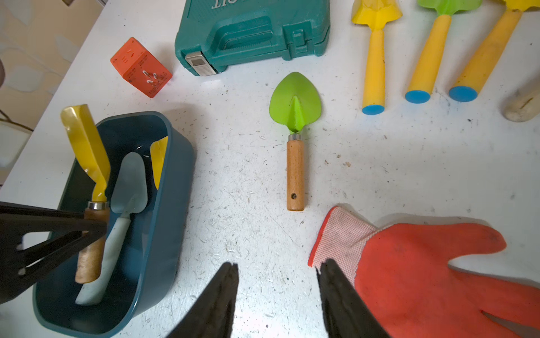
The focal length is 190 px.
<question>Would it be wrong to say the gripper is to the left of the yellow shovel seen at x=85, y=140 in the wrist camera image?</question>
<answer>yes</answer>
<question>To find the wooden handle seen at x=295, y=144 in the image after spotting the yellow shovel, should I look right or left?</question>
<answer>right</answer>
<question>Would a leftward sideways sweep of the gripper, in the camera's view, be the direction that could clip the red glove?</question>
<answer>no</answer>
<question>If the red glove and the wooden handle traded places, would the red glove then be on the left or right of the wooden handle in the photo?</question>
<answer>left</answer>
